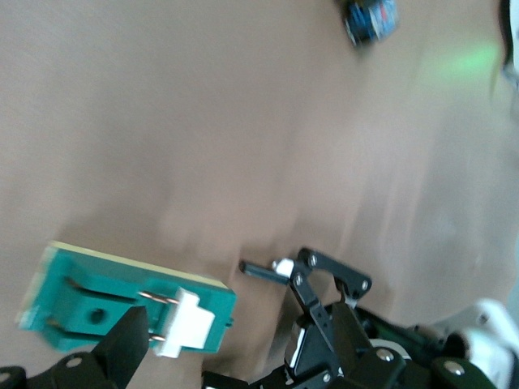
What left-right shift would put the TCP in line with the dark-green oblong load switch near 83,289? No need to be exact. left 3 inches
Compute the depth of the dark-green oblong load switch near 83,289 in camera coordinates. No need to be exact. 6 inches
